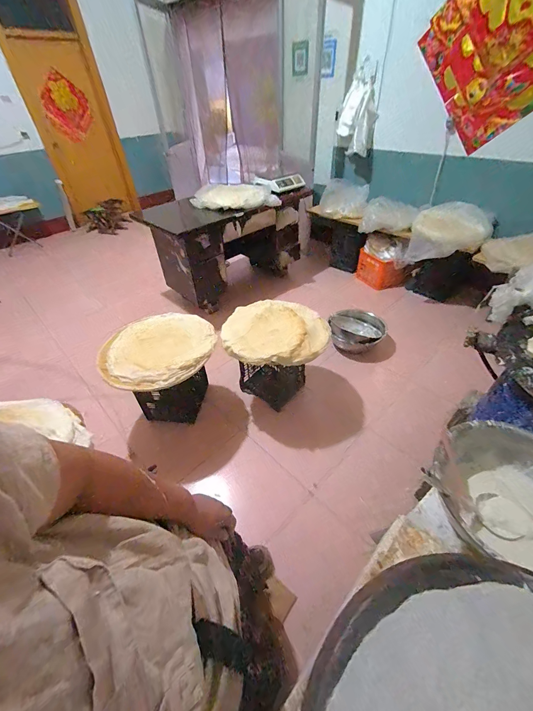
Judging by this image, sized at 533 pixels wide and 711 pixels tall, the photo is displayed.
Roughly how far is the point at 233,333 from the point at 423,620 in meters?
1.311

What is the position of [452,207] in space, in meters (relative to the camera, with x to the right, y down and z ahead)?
(1.439, -1.140, 2.257)

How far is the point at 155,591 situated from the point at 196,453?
4.380ft

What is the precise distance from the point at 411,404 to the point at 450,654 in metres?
1.632

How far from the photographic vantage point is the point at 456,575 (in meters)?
0.438

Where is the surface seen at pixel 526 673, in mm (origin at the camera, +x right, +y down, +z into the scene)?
(323, 395, 363)

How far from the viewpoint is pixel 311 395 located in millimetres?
2196

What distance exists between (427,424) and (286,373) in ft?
3.007

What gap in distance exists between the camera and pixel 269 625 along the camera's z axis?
0.843 meters

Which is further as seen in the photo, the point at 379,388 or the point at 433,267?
the point at 433,267

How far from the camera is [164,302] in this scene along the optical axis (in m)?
2.770

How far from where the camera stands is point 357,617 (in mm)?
422

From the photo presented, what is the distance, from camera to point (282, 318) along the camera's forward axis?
1555 mm

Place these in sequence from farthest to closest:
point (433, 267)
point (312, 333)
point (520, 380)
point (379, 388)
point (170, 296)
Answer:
1. point (170, 296)
2. point (433, 267)
3. point (379, 388)
4. point (312, 333)
5. point (520, 380)

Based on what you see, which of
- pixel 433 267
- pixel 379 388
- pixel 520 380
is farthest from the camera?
pixel 433 267

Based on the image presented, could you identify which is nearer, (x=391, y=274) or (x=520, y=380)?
(x=520, y=380)

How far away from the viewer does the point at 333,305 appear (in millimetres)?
2816

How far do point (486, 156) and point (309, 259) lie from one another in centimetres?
144.2

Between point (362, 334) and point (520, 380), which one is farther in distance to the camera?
point (362, 334)

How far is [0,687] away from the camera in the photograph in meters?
0.137

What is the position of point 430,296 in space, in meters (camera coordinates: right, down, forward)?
(1.334, -0.480, 2.384)

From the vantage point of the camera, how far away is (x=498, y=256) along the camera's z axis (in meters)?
2.014

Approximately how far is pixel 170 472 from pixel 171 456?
0.086 m
